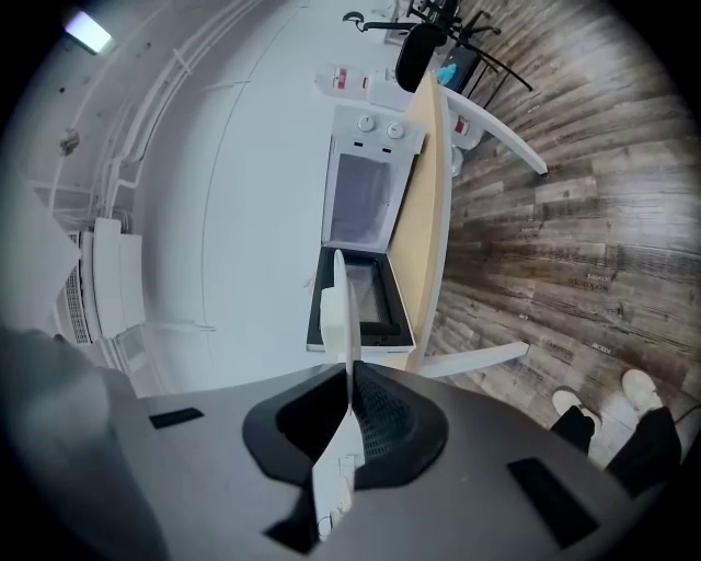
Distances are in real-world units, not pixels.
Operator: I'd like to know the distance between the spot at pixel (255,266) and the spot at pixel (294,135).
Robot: As the crow flies, the spot at pixel (255,266) to the spot at pixel (294,135) is 123.1 cm.
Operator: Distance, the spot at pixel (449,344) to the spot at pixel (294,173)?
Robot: The vector from the spot at pixel (449,344) to the spot at pixel (294,173) has a length of 188.9 cm.
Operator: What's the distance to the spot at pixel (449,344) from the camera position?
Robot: The depth of the spot at pixel (449,344) is 115.4 cm.
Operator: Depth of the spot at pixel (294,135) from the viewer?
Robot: The camera sees the spot at pixel (294,135) at a depth of 116.6 cm.
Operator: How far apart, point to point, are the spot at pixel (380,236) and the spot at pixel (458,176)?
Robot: The Euclidean distance from the spot at pixel (380,236) to the spot at pixel (458,176) measures 123.6 cm.
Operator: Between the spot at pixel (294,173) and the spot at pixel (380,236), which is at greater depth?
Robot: Measured from the camera, the farther of the spot at pixel (294,173) and the spot at pixel (380,236) is the spot at pixel (294,173).
